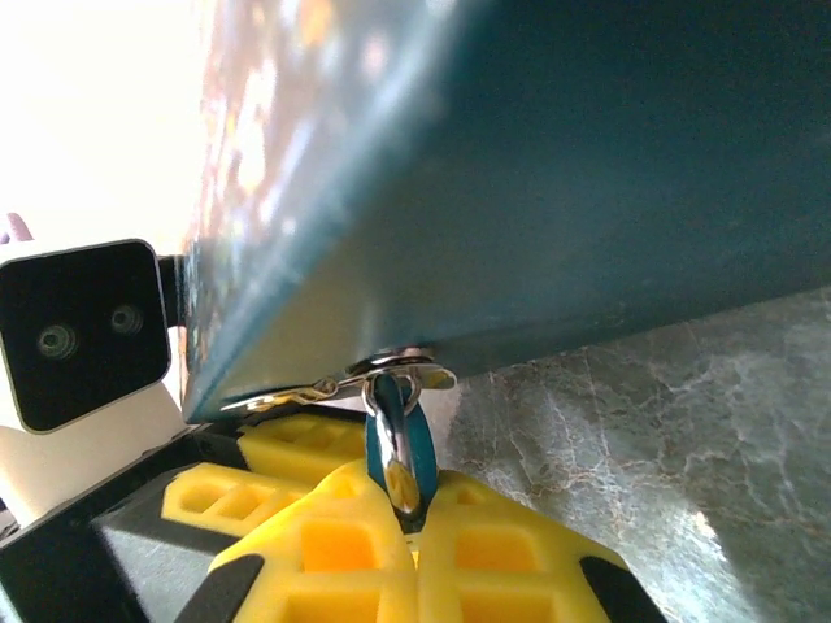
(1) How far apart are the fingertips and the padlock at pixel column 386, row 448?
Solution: 1.8 centimeters
